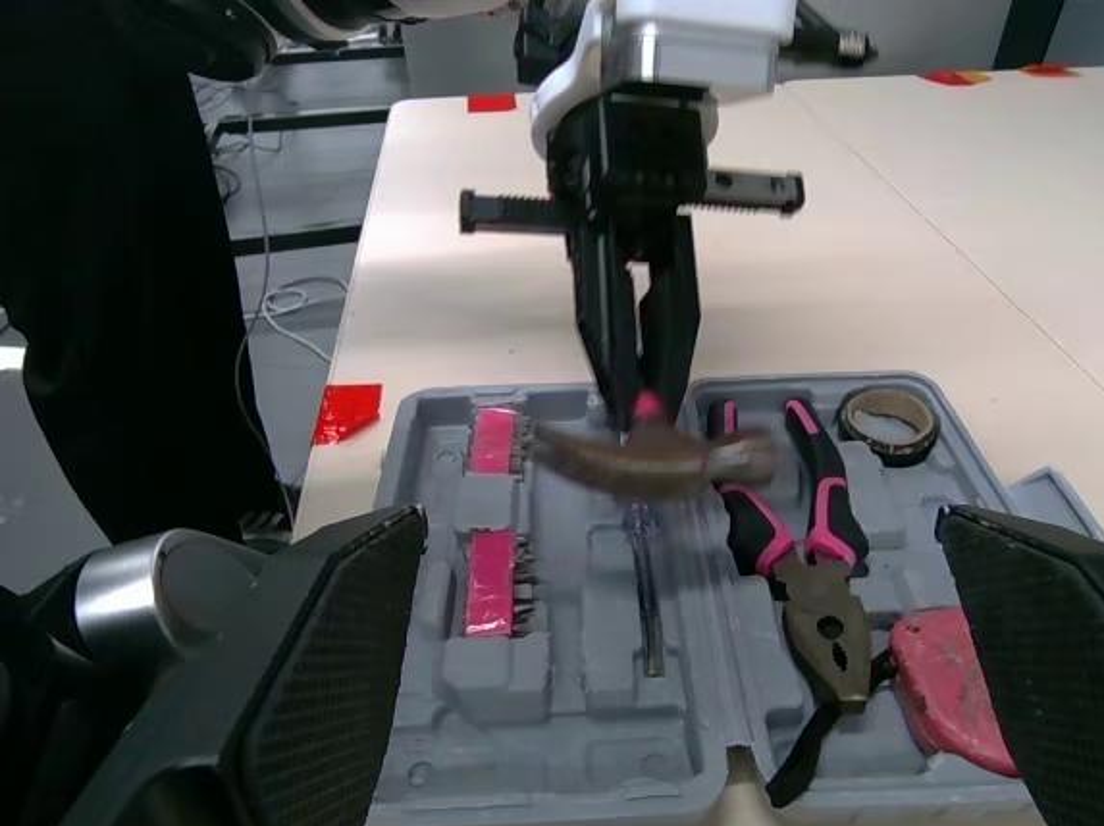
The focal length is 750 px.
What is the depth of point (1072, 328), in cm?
41.4
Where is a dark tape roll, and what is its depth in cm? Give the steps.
Location: (883, 403)
Edge pixels: (848, 396), (931, 449)
Span in pixels = √((931 − 848)² + (449 − 396)²) = 98 px
Actual span ≈ 4.3 cm
Depth = focal length × actual span / span in pixels = 750 × 4.3 / 98 = 32.9 cm
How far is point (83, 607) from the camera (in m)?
0.348
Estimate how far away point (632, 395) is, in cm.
23.6
